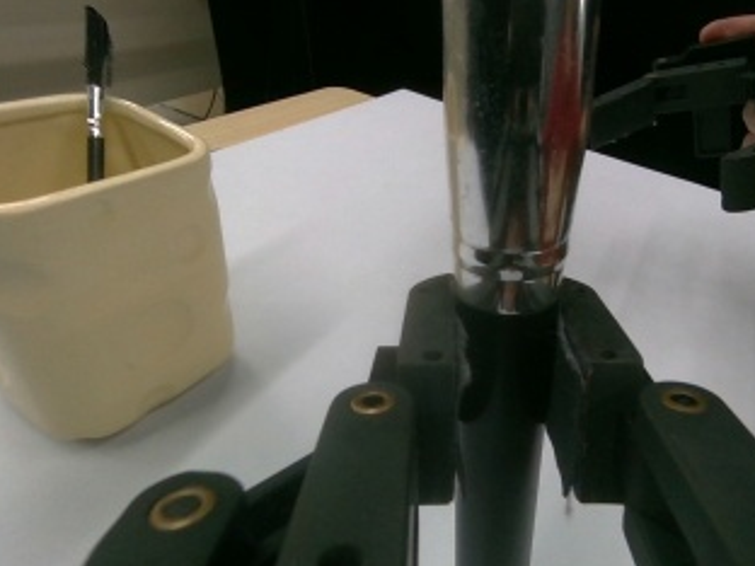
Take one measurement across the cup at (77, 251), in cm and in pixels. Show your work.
Actual span ≈ 13.5 cm
Endpoints: (60, 95), (98, 436)
Span in the image = sqrt((98 - 60)^2 + (436 - 95)^2) = 343 px
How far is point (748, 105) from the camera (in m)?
0.252
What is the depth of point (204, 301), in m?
0.213
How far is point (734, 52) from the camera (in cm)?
25.5
